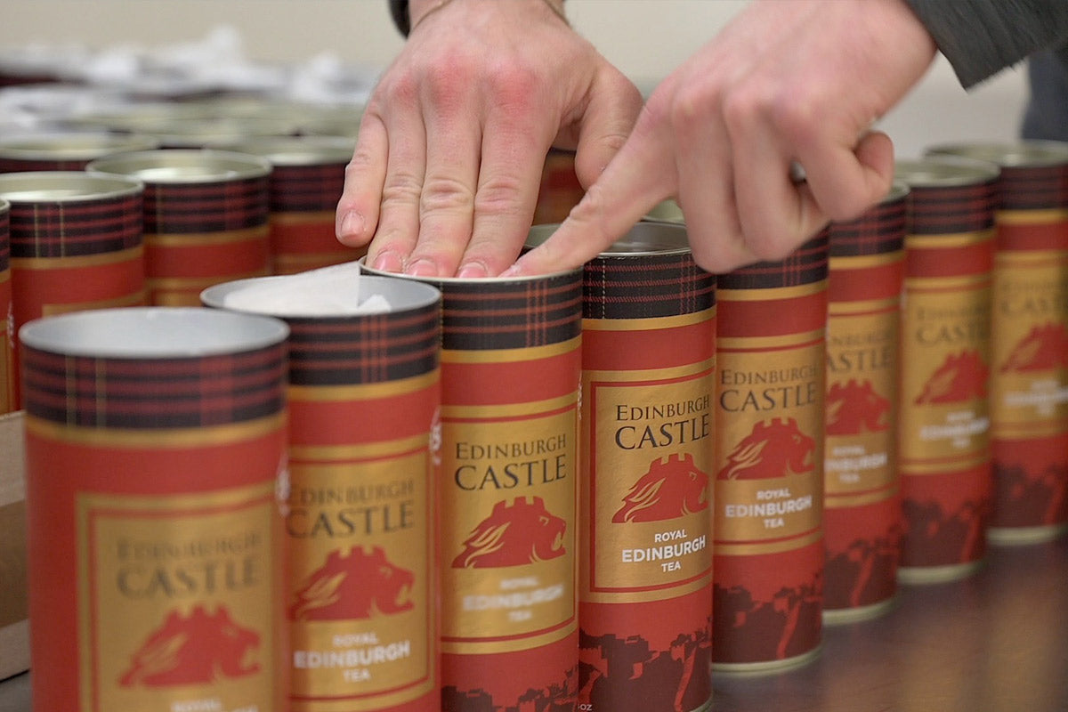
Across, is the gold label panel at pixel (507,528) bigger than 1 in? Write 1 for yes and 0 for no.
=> 1
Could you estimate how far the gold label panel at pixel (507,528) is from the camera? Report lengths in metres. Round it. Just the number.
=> 0.80
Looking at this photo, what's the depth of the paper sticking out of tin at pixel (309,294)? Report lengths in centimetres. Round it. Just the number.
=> 80
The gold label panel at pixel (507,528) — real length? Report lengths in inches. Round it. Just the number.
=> 3
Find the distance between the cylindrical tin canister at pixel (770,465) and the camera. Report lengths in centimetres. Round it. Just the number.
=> 91
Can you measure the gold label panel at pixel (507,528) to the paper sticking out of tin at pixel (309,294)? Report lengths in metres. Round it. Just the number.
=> 0.10
